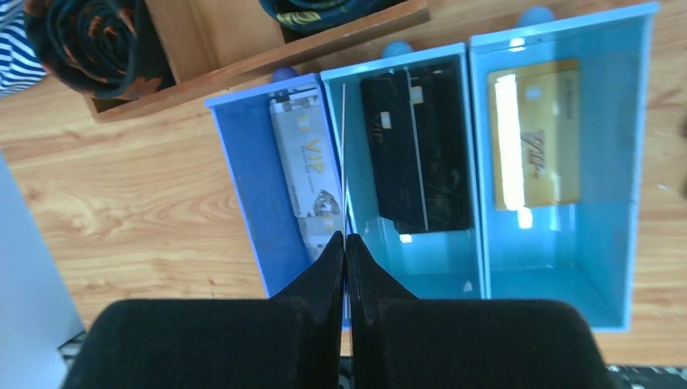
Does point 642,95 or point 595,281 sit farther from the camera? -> Point 595,281.
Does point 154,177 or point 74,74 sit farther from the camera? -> Point 154,177.
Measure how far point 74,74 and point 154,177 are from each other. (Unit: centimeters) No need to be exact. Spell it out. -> Twelve centimetres.
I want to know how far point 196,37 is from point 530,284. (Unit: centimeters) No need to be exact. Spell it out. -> Thirty-one centimetres.
